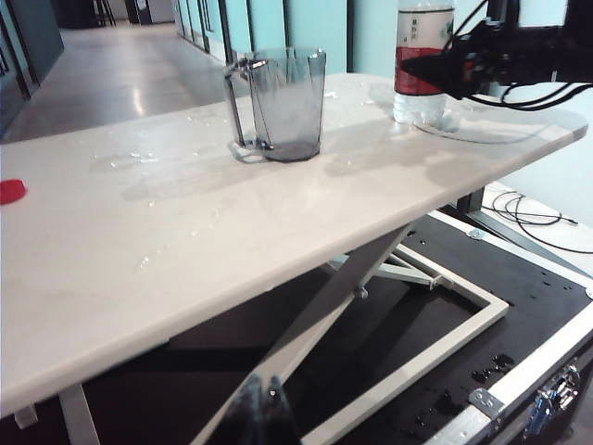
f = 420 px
how far from the mug near (277,102) are the gripper tips right now
(in millimetres) Roughly is fine. Format: JSON
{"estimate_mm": 354}

